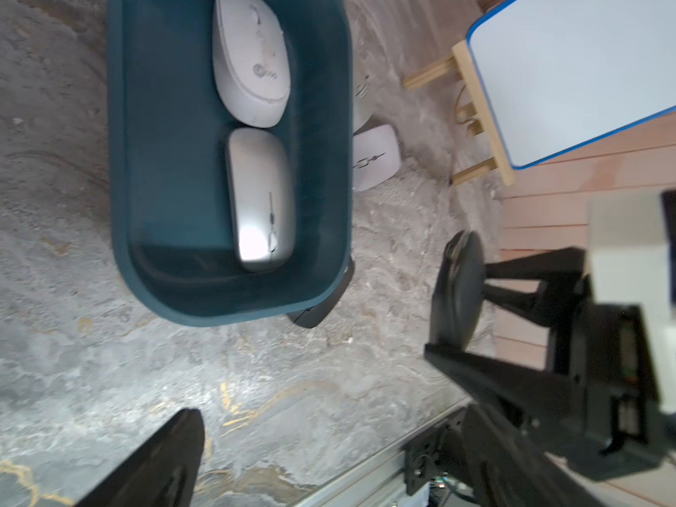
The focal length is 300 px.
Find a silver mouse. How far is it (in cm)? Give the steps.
Pixel: (257, 161)
Opposite edges: (230, 201), (294, 195)
Size in the image = sqrt((294 - 230)^2 + (201 - 195)^2) = 64 px
Physical size ≈ 5.4 cm
Distance = focal length * physical size / size in the image = 300 * 5.4 / 64 = 25.3 cm
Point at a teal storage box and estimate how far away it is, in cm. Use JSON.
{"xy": [174, 124], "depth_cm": 21.4}
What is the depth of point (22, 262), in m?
0.166
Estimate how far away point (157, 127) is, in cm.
20.7
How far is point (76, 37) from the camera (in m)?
0.180
